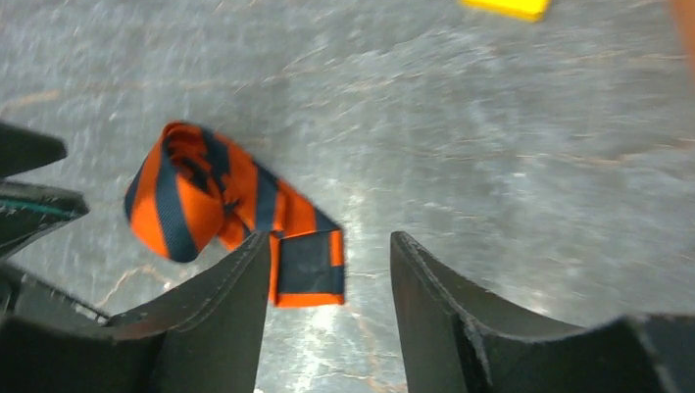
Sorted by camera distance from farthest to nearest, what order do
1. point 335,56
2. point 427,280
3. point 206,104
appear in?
point 206,104 > point 335,56 > point 427,280

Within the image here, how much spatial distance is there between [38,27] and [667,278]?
0.558 meters

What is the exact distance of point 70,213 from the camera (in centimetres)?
21.3

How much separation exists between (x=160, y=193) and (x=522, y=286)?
0.739 feet

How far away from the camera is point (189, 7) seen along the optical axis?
0.352 metres

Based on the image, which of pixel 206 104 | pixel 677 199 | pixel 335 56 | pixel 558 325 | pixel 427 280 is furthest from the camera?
pixel 206 104

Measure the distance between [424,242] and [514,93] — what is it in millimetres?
107

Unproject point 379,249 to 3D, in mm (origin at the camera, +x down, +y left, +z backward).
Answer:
(34, -21, -277)

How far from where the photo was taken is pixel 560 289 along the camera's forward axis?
24.2 cm

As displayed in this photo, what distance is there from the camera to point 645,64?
241 mm

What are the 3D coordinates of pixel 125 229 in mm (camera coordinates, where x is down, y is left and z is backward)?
(28, 185, -347)

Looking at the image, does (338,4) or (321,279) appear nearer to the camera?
(321,279)

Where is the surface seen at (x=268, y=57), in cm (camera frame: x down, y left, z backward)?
(-10.7, 6.1, -32.1)

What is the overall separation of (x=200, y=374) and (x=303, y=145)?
0.242m

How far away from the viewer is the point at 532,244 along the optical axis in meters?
0.249

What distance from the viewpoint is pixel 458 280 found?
0.324 feet

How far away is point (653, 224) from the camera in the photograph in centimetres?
23.1

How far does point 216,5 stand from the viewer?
34.3 centimetres

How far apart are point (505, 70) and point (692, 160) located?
0.360 feet

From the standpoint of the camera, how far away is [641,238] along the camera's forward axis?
232 millimetres

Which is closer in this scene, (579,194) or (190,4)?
(579,194)

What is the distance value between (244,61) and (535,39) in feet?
0.680

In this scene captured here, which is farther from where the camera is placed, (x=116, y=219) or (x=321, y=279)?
(x=116, y=219)
